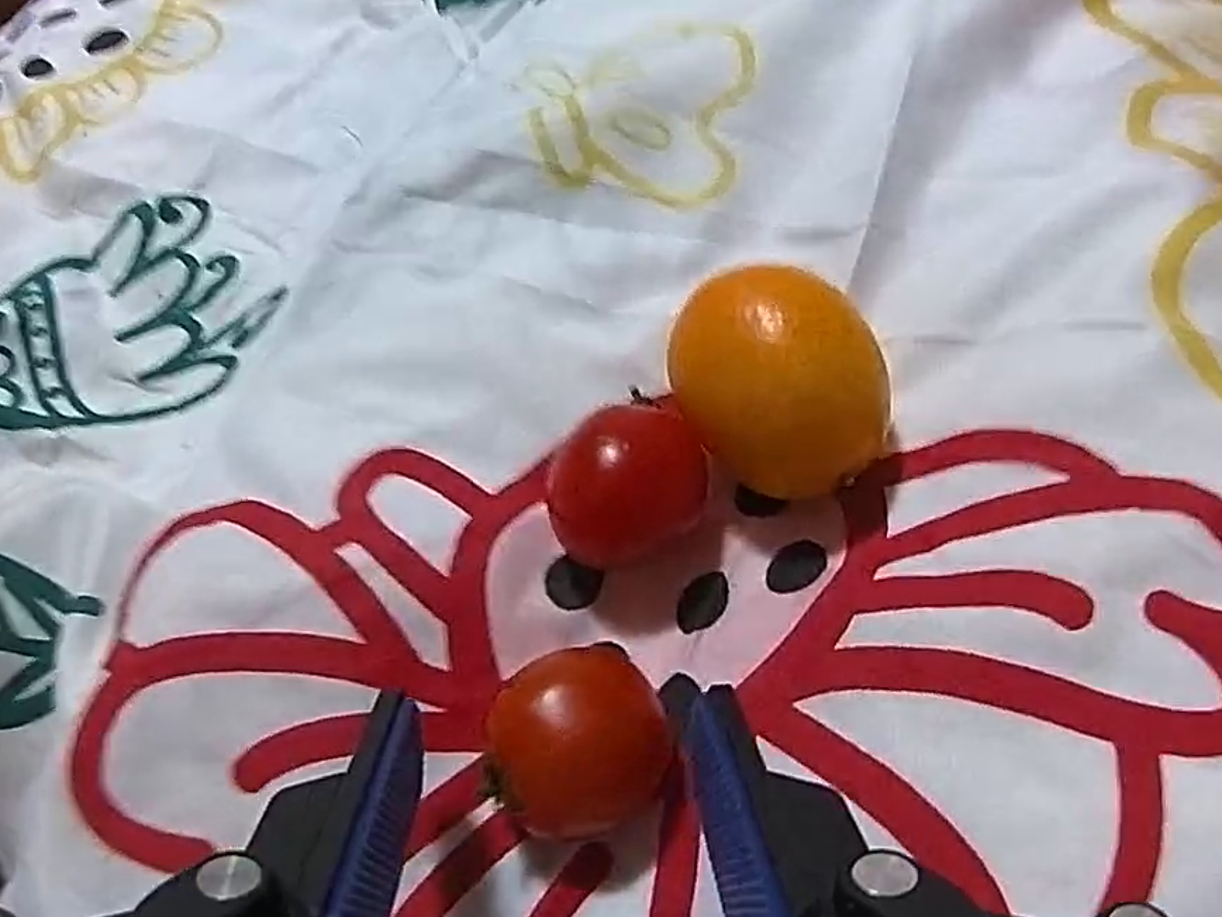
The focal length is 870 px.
[request] Scanning upward from the bottom edge of the image, which of the red tomato at x=580, y=741 or the orange at x=776, y=382 do you hit last?
(a) the orange
(b) the red tomato
[reply] (a)
[request] Sorting the red tomato at x=580, y=741 and the orange at x=776, y=382 by pixel row counted from the top, largest first, which ends up first in the list: the orange at x=776, y=382 or the red tomato at x=580, y=741?
(a) the red tomato
(b) the orange
[reply] (a)
[request] If the red tomato at x=580, y=741 and the orange at x=776, y=382 were both pushed leftward across the camera's view, which of the orange at x=776, y=382 or the red tomato at x=580, y=741 would be in the lead?
(a) the orange
(b) the red tomato
[reply] (b)
[request] To put a marker next to the orange at x=776, y=382 on the side nearest the red tomato at x=580, y=741, should it go on the left or right of the orange at x=776, y=382 in the photo?
(a) left
(b) right
[reply] (a)
